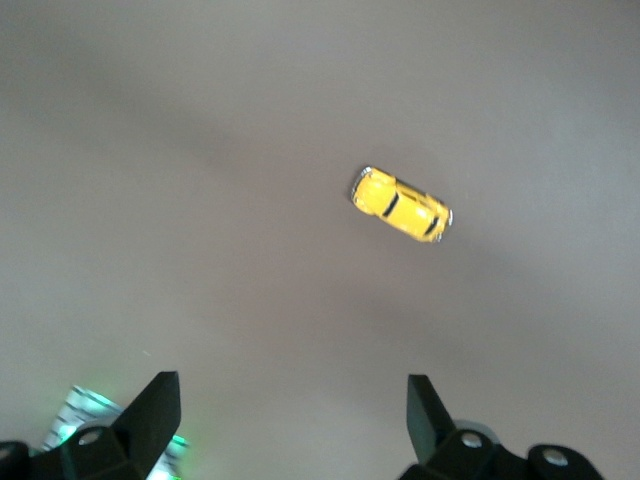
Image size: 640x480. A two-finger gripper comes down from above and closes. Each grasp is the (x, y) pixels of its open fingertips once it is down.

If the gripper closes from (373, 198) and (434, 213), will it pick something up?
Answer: No

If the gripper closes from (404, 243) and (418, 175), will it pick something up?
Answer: Yes

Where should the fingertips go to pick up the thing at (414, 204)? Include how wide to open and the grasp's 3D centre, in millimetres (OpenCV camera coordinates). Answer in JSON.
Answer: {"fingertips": [[390, 229], [418, 180]], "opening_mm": 62, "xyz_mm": [90, -40, 428]}

